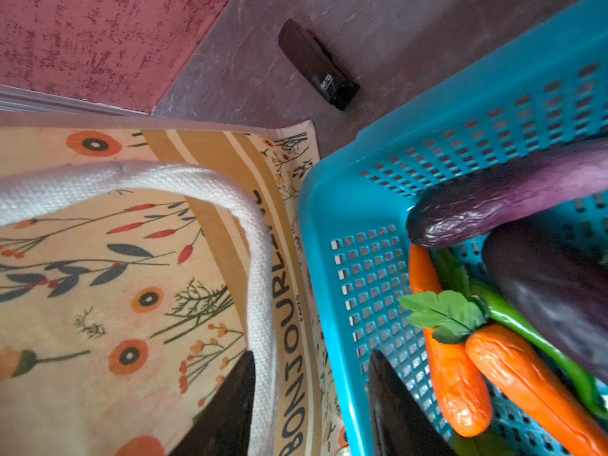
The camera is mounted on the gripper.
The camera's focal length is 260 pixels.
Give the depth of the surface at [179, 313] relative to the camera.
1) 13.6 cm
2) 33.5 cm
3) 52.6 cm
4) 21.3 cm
1)

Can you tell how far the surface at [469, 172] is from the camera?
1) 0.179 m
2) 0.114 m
1)

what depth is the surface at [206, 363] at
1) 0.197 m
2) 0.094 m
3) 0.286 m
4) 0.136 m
4)

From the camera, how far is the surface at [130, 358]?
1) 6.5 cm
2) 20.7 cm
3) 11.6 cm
3)

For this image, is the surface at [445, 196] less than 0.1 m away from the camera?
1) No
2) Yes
1)

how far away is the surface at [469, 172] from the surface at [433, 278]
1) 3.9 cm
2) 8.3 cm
2)

